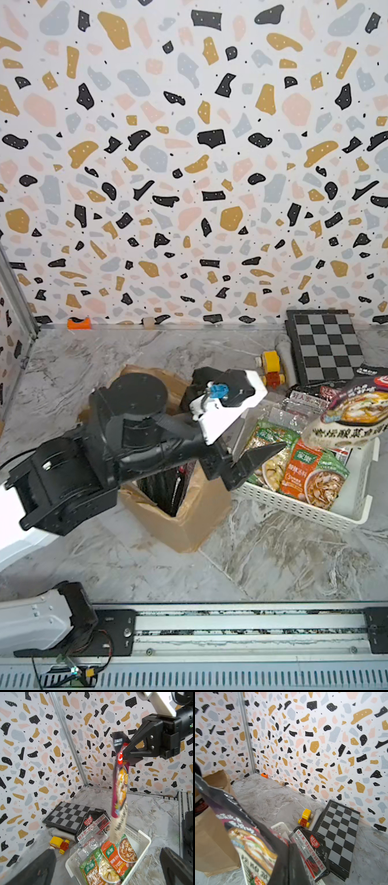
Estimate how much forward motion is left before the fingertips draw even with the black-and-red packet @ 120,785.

about 16.0 cm

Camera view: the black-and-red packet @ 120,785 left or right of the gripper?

right

